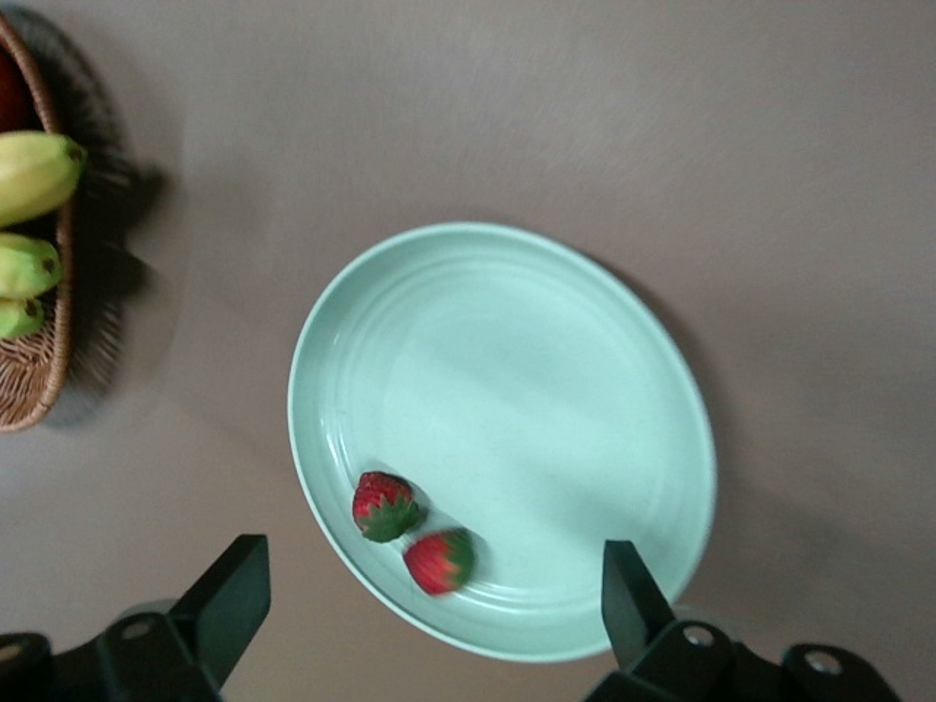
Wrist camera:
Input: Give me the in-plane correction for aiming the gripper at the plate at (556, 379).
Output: right 4.6 centimetres; up 4.6 centimetres
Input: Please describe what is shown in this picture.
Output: Two strawberries rest on a pale green plate on a plain surface, with part of a basket holding yellow-green fruit at the left and two dark gripper fingers at the bottom.
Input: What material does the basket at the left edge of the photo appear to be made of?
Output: Woven wicker
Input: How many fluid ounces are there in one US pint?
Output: 16 fluid ounces
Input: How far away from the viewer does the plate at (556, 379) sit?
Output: 24.3 centimetres
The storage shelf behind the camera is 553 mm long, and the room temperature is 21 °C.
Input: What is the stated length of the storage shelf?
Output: 553 mm
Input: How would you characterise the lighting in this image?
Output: Rather dim, with soft shadows
